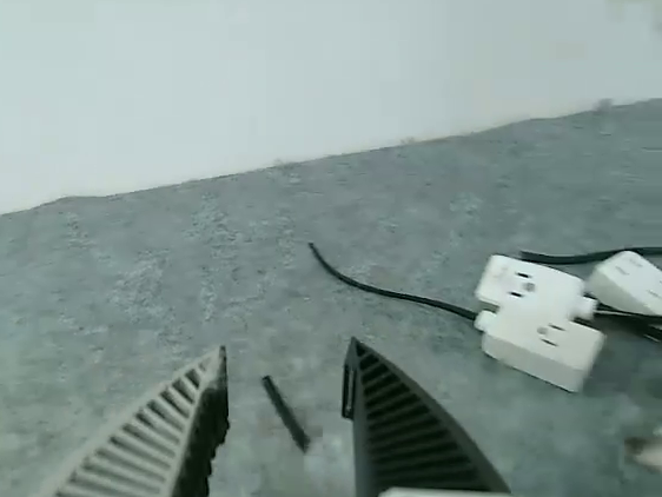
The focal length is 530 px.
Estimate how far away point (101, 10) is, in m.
0.367
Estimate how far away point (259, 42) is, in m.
0.399
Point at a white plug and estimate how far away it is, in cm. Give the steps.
Pixel: (627, 282)
Endpoints: (624, 252), (624, 310)
Span in pixels = 310 - 252 = 58 px
Actual span ≈ 3.3 cm
Distance from the camera = focal length × actual span / span in pixels = 530 × 3.3 / 58 = 30.2 cm
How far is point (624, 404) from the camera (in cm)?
24.7
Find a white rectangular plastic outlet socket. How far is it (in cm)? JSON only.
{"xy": [548, 290], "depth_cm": 28.0}
